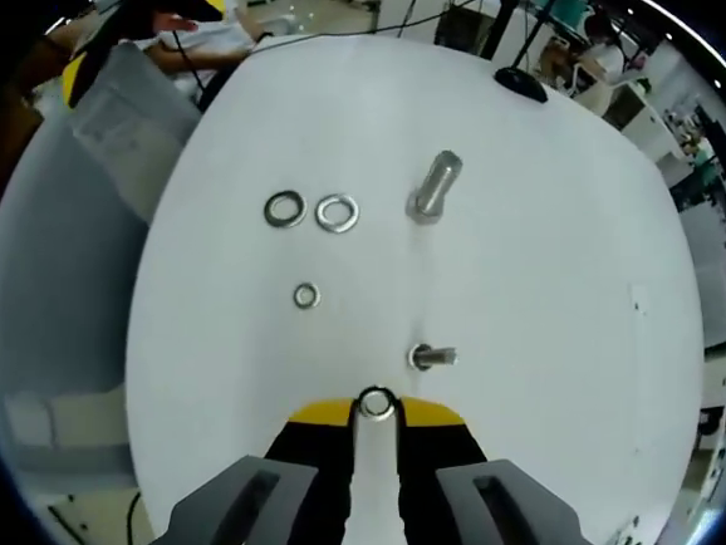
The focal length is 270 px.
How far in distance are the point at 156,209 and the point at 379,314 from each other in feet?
0.799

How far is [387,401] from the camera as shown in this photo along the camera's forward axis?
11.5 cm

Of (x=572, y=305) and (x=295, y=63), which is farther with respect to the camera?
(x=295, y=63)

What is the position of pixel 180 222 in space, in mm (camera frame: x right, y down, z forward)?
(-169, -47, 202)

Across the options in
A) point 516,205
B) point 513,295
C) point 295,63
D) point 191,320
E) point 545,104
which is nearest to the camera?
point 191,320

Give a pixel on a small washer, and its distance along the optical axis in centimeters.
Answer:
(374,404), 11.6 centimeters

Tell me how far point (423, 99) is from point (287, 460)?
35.6cm

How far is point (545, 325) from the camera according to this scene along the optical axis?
19.7cm

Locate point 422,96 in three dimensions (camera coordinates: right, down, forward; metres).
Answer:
(0.074, -0.223, 0.277)

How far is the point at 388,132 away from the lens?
0.248 meters

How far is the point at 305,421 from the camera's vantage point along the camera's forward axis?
8.1 centimetres

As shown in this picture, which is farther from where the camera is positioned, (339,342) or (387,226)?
(387,226)

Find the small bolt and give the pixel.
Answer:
(432, 354)

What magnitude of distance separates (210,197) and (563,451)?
16.52 inches

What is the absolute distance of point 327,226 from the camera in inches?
8.13

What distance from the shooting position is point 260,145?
0.233 m

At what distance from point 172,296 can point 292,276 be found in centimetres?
10.8

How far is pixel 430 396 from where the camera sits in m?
0.174

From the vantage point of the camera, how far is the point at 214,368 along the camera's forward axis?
0.549ft
